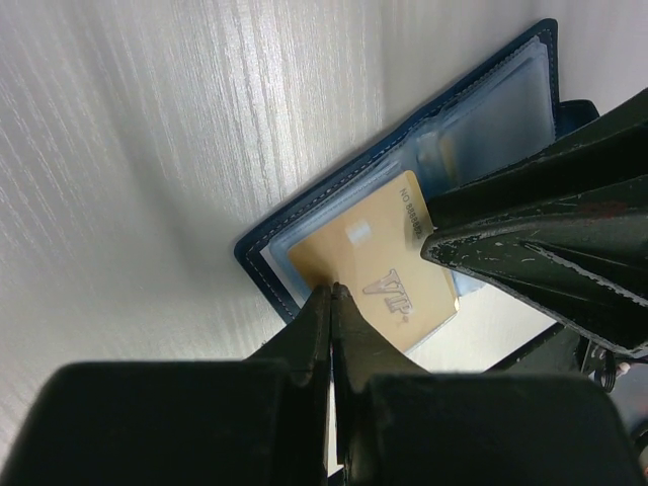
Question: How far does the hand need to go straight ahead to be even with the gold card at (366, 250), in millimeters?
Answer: Still 13 mm.

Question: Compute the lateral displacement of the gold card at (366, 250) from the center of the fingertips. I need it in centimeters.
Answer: 1.3 cm right to line up with the gold card at (366, 250).

